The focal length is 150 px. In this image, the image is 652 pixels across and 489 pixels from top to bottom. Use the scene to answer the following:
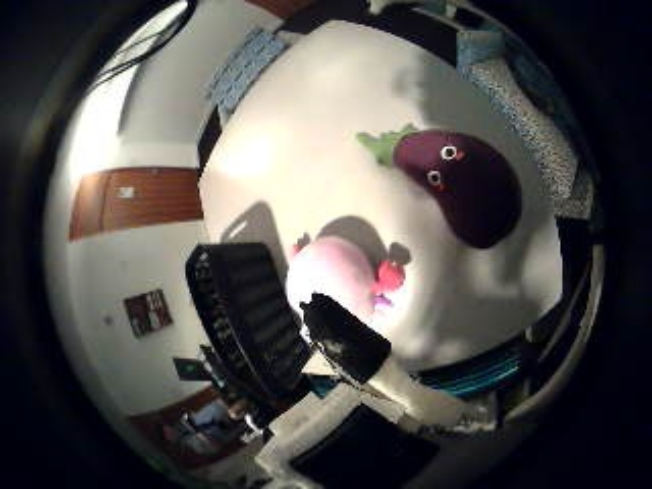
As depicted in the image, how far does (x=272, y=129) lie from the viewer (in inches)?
11.30

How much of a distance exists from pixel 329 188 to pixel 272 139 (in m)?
0.19

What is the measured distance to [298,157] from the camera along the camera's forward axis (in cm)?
25.9

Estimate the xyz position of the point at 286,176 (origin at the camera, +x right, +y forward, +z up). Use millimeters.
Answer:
(-69, 279, 124)

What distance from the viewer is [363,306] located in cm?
15.4

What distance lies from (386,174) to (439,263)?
137 millimetres

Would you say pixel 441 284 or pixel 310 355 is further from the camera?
pixel 310 355

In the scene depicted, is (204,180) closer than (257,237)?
No

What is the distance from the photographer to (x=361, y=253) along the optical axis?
0.593 ft

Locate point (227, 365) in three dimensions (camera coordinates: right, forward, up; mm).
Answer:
(-298, 342, -395)

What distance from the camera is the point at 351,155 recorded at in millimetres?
209

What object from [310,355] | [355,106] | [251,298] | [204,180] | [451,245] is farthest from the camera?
[204,180]

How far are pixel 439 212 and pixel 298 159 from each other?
241 millimetres

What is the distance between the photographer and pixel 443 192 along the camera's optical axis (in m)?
0.11

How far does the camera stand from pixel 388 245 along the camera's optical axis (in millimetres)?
200

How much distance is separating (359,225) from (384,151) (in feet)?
0.34

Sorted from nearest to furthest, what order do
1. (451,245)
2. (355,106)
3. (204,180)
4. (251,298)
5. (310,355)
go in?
(451,245)
(355,106)
(251,298)
(310,355)
(204,180)

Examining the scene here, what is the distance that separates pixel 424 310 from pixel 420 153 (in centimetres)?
19.9

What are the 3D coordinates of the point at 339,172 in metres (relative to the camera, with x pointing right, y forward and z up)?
(0.027, 0.223, 0.105)

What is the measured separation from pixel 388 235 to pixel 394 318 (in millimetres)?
128

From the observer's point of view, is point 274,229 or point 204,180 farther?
point 204,180

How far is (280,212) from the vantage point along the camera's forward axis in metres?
0.30

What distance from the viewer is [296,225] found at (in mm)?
281
